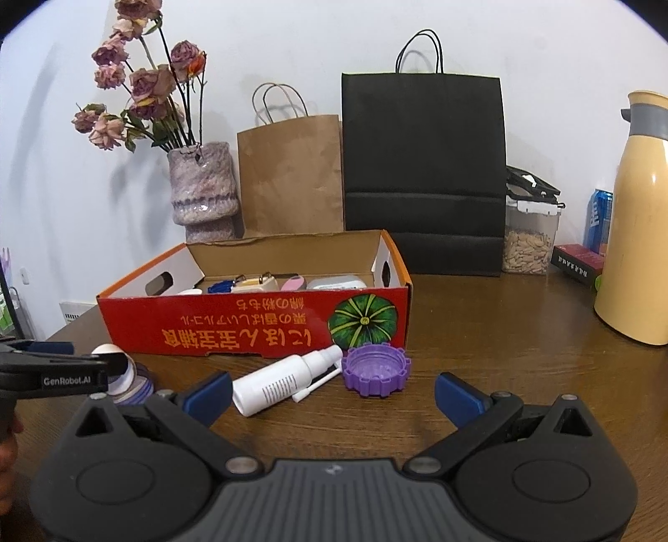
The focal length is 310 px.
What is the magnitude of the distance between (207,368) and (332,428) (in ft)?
0.463

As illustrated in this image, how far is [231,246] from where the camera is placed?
18.89 inches

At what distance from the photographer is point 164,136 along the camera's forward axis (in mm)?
470

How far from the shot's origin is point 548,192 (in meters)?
0.401

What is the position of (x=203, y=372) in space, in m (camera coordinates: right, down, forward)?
(-0.125, 0.067, 0.272)

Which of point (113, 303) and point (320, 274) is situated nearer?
point (113, 303)

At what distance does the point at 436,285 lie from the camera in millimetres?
438

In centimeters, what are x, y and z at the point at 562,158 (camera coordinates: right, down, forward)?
(45.8, -28.8, 45.0)

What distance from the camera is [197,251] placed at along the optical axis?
19.04 inches

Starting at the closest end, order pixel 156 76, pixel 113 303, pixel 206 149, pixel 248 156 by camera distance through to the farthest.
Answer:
pixel 113 303, pixel 156 76, pixel 206 149, pixel 248 156

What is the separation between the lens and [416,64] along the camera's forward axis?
1.445ft

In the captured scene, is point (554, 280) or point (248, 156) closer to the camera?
point (554, 280)

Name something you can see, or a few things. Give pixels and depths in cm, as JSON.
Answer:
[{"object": "purple cap", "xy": [376, 369], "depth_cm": 23.9}, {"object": "white bottle", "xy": [288, 382], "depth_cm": 22.6}]

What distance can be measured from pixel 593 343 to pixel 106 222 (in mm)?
1107

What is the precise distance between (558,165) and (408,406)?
0.578 metres

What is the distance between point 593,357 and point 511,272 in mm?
253

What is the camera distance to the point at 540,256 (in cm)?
44.5

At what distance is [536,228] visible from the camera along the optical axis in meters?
0.423
